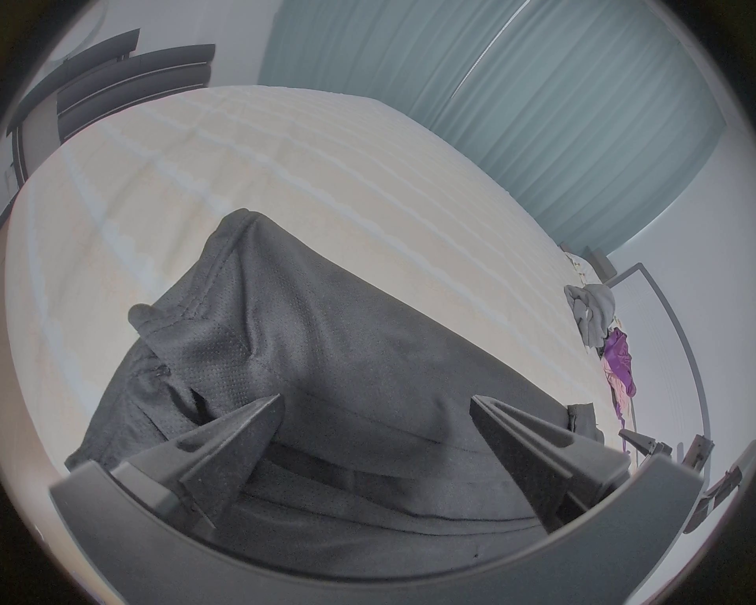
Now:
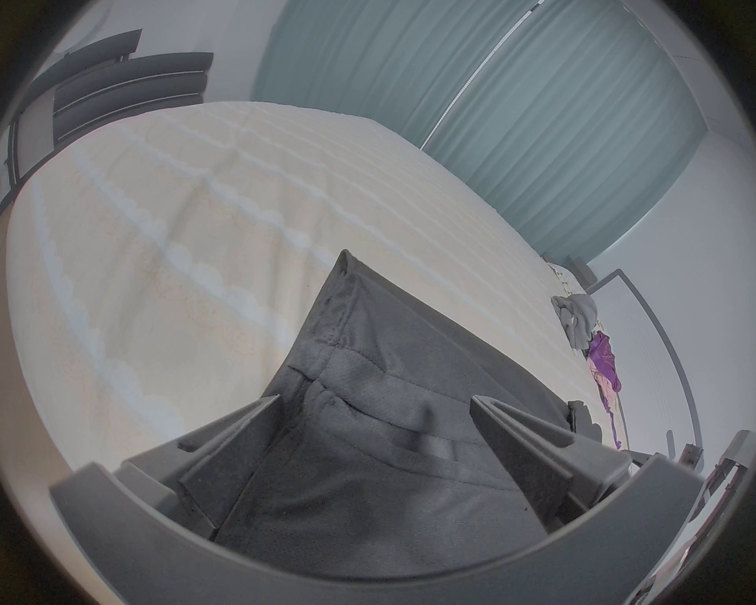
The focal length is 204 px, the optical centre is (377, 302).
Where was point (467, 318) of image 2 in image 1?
[432, 297]
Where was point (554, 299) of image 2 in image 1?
[568, 289]
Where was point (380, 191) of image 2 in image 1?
[349, 158]
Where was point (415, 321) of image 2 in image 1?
[333, 292]
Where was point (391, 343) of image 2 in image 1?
[284, 316]
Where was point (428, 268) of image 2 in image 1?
[386, 235]
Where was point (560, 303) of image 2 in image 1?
[574, 293]
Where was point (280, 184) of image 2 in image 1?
[225, 155]
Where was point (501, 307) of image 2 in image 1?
[491, 288]
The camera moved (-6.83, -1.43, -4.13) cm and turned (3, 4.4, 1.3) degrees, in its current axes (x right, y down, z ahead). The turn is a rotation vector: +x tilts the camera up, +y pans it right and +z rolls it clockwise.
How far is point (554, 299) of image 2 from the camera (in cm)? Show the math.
Same point in image 1: (568, 289)
Lens distortion: too large to triangulate
Estimated depth: about 56.6 cm
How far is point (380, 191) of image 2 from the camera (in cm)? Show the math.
Same point in image 1: (349, 158)
Lens distortion: too large to triangulate
Estimated depth: about 29.9 cm
